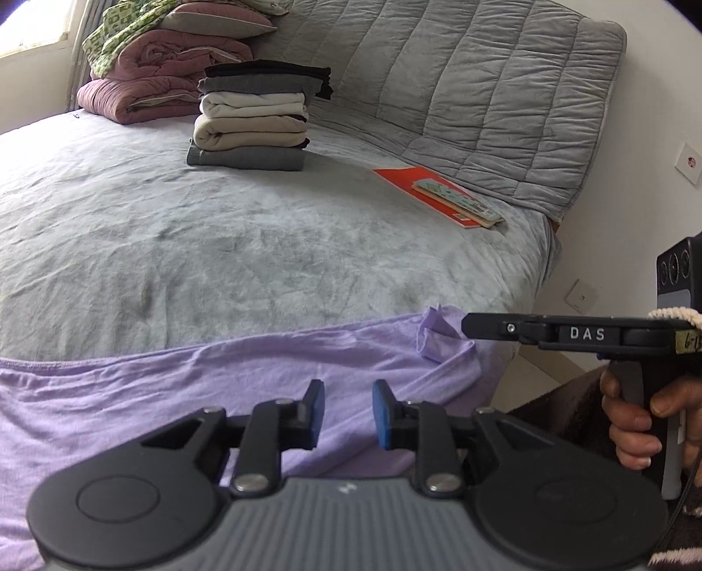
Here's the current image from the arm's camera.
What's the camera depth reading for the surface at (195,327) in centimeters? 21.4
Quick one: depth of the surface at (363,171) in centimeters? 60.2
If you measured straight from the surface at (106,126) to the surface at (516,51) with a ruler, what would you get in centimeters? 111.1
Need the closer of the surface at (483,142) and the surface at (73,345) to the camera. surface at (73,345)
Need depth of the surface at (516,51) from the camera. I need it in centimeters. 53.8
How far does the camera sit from the surface at (340,99) in centimeters? 80.7
What's the range from the camera to the surface at (106,126) in centimeters? 63.1
